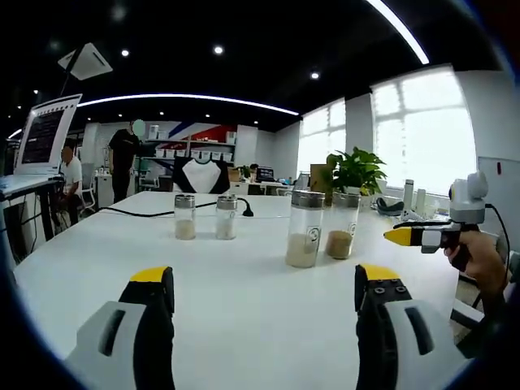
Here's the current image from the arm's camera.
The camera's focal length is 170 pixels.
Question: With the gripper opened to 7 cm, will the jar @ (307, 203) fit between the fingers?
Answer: yes

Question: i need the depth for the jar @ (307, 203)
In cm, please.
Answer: approximately 24.2 cm

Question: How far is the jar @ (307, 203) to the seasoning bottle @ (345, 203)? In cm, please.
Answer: approximately 8.3 cm

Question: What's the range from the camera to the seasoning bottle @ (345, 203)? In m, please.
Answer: approximately 0.272 m

